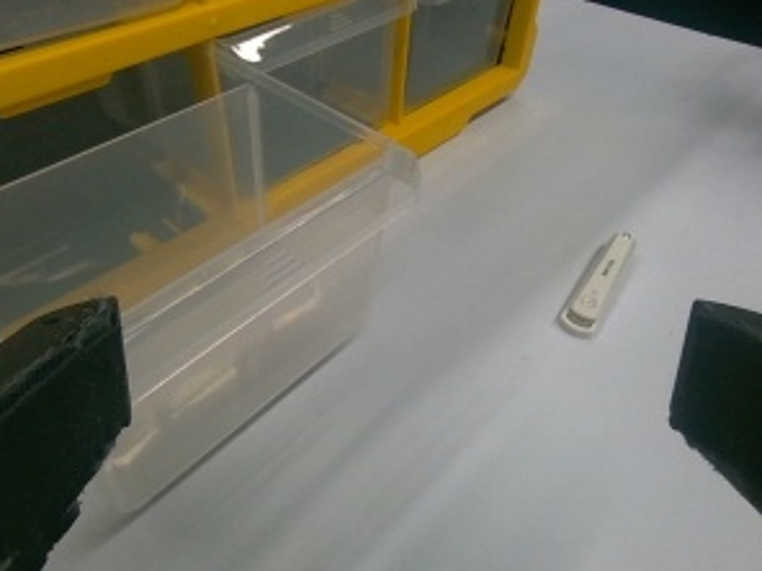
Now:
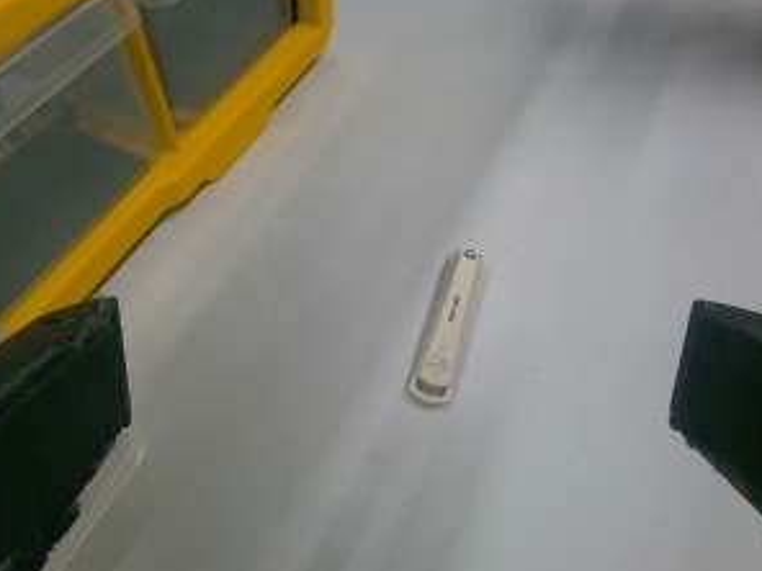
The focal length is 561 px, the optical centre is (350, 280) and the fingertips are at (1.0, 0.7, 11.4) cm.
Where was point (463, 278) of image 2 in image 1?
[618, 248]
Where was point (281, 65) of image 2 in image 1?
[482, 90]
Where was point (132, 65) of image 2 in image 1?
[393, 43]
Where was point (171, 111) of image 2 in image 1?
[405, 90]
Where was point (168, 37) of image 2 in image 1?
[420, 38]
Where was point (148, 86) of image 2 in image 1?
[398, 62]
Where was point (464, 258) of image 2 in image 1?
[621, 236]
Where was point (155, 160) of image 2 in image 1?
[380, 126]
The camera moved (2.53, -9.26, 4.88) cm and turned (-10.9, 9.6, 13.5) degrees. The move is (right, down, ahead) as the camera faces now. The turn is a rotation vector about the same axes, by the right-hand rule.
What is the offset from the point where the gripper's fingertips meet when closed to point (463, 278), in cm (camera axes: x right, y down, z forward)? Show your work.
Match in image 1: (618, 248)
Lens distortion: small
Without the rotation = (618, 248) rotated by (10.9, -9.6, -13.5) degrees = (492, 94)
Shift in y = 94 - 278 = -184 px
Pixels from centre = 94 - 280 = -186 px
Depth = (focal length × move down - pixels from centre × move ahead) / shift = (561 × (-9.26) - (-186) × 4.88) / (-184) = (-5194.86 - (-907.68)) / (-184) = -4287.18 / (-184) = 23.3 cm
Right of the camera = (x - centre x) × depth / focal length = (463 - 350) × 23.3 / 561 = 4.7 cm
Down from the camera = (y - centre y) × depth / focal length = (278 - 280) × 23.3 / 561 = -0.1 cm
From the fingertips = (right, down, depth) - fingertips = (4.7, -0.1, 23.3) - (1.0, 0.7, 11.4) = (3.7, -0.8, 11.9) cm
Between the fingers? no
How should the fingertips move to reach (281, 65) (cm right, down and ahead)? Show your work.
Match in image 1: (482, 90)
Lens distortion: small
Without the rotation = (482, 90) rotated by (10.9, -9.6, -13.5) degrees = (330, -50)
Shift in y = -50 - 65 = -115 px
Pixels from centre = -50 - 280 = -330 px
Depth = (focal length × move down - pixels from centre × move ahead) / shift = (561 × (-9.26) - (-330) × 4.88) / (-115) = (-5194.86 - (-1610.4)) / (-115) = -3584.46 / (-115) = 31.2 cm
Right of the camera = (x - centre x) × depth / focal length = (281 - 350) × 31.2 / 561 = -3.8 cm
Down from the camera = (y - centre y) × depth / focal length = (65 - 280) × 31.2 / 561 = -12.0 cm
From the fingertips = (right, down, depth) - fingertips = (-3.8, -12.0, 31.2) - (1.0, 0.7, 11.4) = (-4.8, -12.7, 19.8) cm
Between the fingers? no
